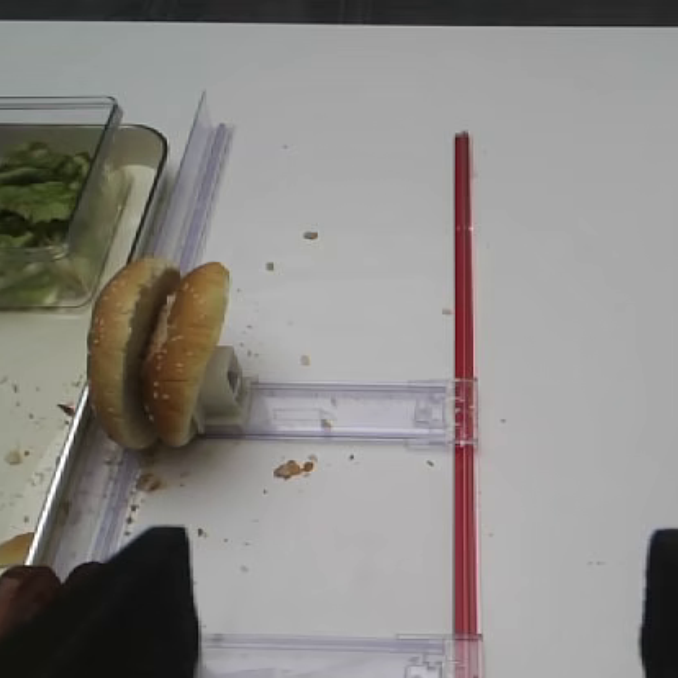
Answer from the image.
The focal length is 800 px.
remaining fingertip advance to the seeded buns at 156,351	223 millimeters
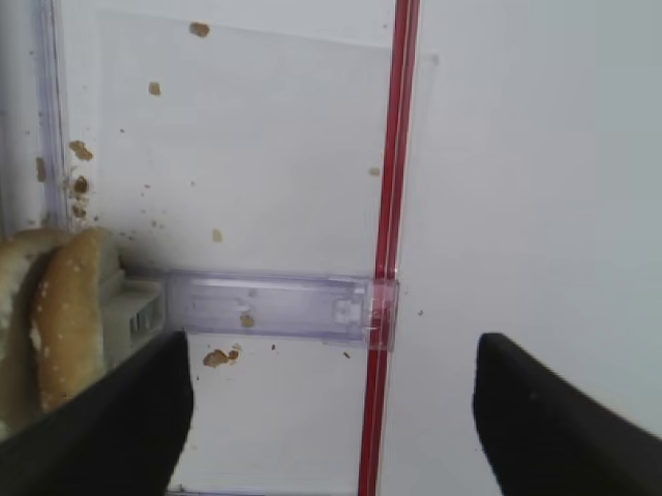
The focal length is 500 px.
remaining fingertip advance to the sesame buns at 52,310	60 millimeters
